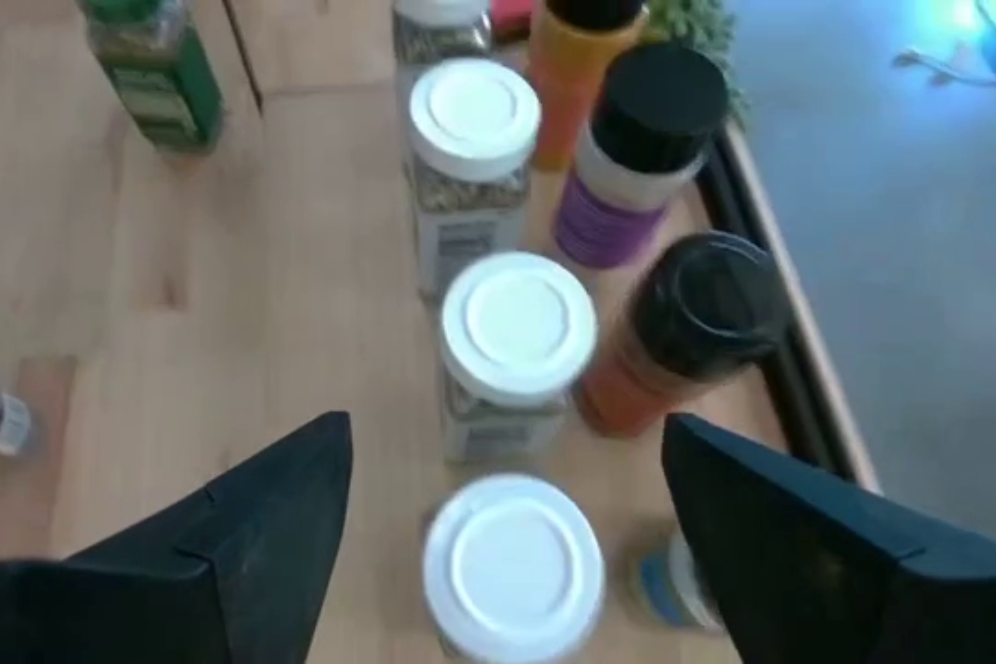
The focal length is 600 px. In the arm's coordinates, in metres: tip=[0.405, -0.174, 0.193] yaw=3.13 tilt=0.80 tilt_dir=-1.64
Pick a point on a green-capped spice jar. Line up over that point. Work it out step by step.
Green-capped spice jar: pixel (144, 43)
Where the gripper would land: (482, 487)
Error right in the image ≈ -0.162 m
Error up in the image ≈ 0.229 m
Image right, in the arm's axes = (cos(yaw), sin(yaw)) = (cos(3.13), sin(3.13)) = (-1.000, 0.012)
Image up, in the arm's axes = (-sin(yaw), cos(yaw)) = (-0.012, -1.000)
Move = error right × image right + error up × image up = -0.162 × (-1.000, 0.012) + 0.229 × (-0.012, -1.000) = (0.159, -0.231) m
Goal = tip + move = (0.405, -0.174) + (0.159, -0.231) = (0.564, -0.405) m
Length of the move = √(0.159² + (-0.231)²) = 0.280 m
Lined up already (within 0.02 m)? 0.280 ≥ 0.02, so no
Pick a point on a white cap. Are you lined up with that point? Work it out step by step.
White cap: pixel (513, 581)
Where the gripper would land: (482, 487)
Error right in the image ≈ 0.007 m
Error up in the image ≈ -0.023 m
Image right, in the arm's axes = (cos(yaw), sin(yaw)) = (cos(3.13), sin(3.13)) = (-1.000, 0.012)
Image up, in the arm's axes = (-sin(yaw), cos(yaw)) = (-0.012, -1.000)
Move = error right × image right + error up × image up = 0.007 × (-1.000, 0.012) + (-0.023) × (-0.012, -1.000) = (-0.007, 0.023) m
Goal = tip + move = (0.405, -0.174) + (-0.007, 0.023) = (0.398, -0.151) m
Length of the move = √((-0.007)² + 0.023²) = 0.024 m
Lined up (within 0.02 m)? 0.024 ≥ 0.02, so no
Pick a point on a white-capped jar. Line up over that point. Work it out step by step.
White-capped jar: pixel (519, 334)
Where the gripper would land: (482, 487)
Error right in the image ≈ 0.011 m
Error up in the image ≈ 0.042 m
Image right, in the arm's axes = (cos(yaw), sin(yaw)) = (cos(3.13), sin(3.13)) = (-1.000, 0.012)
Image up, in the arm's axes = (-sin(yaw), cos(yaw)) = (-0.012, -1.000)
Move = error right × image right + error up × image up = 0.011 × (-1.000, 0.012) + 0.042 × (-0.012, -1.000) = (-0.012, -0.042) m
Goal = tip + move = (0.405, -0.174) + (-0.012, -0.042) = (0.393, -0.216) m
Length of the move = √((-0.012)² + (-0.042)²) = 0.044 m
Lined up already (within 0.02 m)? 0.044 ≥ 0.02, so no
